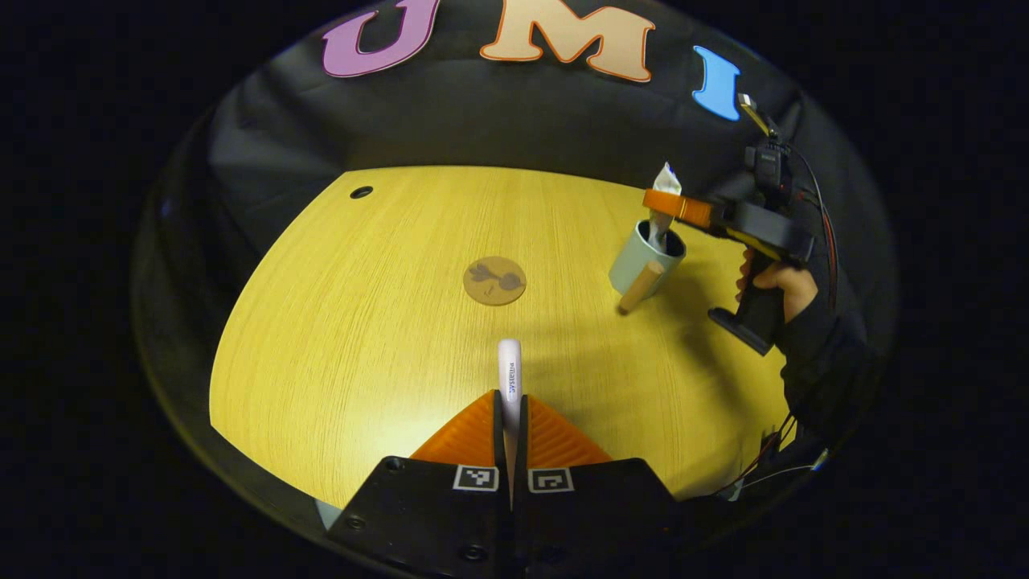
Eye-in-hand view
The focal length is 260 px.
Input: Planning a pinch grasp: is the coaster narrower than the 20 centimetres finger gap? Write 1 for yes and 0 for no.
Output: 1
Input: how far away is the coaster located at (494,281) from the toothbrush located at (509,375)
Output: 19.6 centimetres
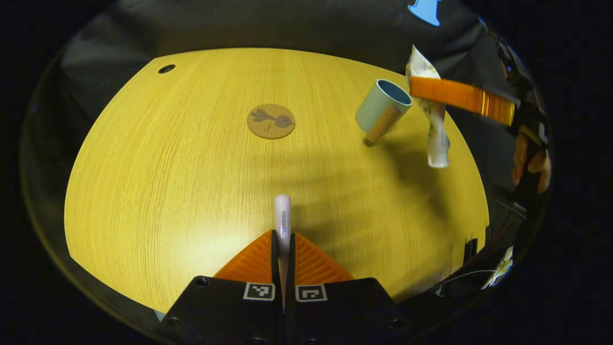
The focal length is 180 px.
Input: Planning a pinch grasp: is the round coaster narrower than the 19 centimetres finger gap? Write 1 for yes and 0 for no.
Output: 1
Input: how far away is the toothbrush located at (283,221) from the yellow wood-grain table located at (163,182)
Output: 18.6 centimetres
